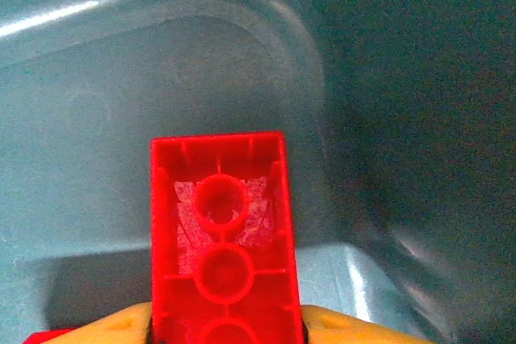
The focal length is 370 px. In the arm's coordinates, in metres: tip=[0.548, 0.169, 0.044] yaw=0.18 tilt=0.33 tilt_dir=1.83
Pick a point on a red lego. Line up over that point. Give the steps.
Red lego: at (223, 239)
Spot straight below the gripper: (228, 322)
Error right in the image ≈ -0.001 m
Error up in the image ≈ 0.024 m
Image right, in the arm's axes = (cos(yaw), sin(yaw)) = (cos(0.18), sin(0.18)) = (0.984, 0.179)
Image up, in the arm's axes = (-sin(yaw), cos(yaw)) = (-0.179, 0.984)
Move = error right * image right + error up * image up = -0.001 * (0.984, 0.179) + 0.024 * (-0.179, 0.984) = (-0.005, 0.023) m
Goal = tip + move = (0.548, 0.169) + (-0.005, 0.023) = (0.543, 0.192) m
Length of the move = sqrt((-0.005)^2 + 0.023^2) = 0.024 m
Lined up before the move (within 0.02 m)? 0.024 >= 0.02, so no
